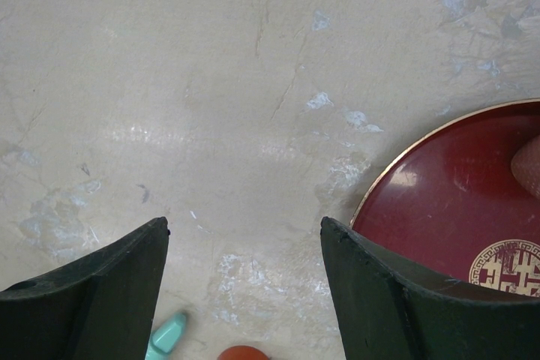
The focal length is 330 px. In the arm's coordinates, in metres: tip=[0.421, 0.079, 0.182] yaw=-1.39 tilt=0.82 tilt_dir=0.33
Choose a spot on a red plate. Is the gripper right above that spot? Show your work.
Red plate: at (448, 211)
Spot straight below the gripper: (271, 210)
Offset right in the image ≈ 0.157 m
Offset up in the image ≈ 0.001 m
Image right, in the arm's axes = (cos(yaw), sin(yaw)) = (cos(-1.39), sin(-1.39)) = (0.180, -0.984)
Image up, in the arm's axes = (-sin(yaw), cos(yaw)) = (0.984, 0.180)
Move = offset right · image right + offset up · image up = 0.157 · (0.180, -0.984) + 0.001 · (0.984, 0.180) = (0.029, -0.154) m
Goal = tip + move = (0.421, 0.079) + (0.029, -0.154) = (0.450, -0.075) m
Length of the move = √(0.029² + (-0.154)²) = 0.157 m
Lined up (within 0.02 m)? 0.157 ≥ 0.02, so no
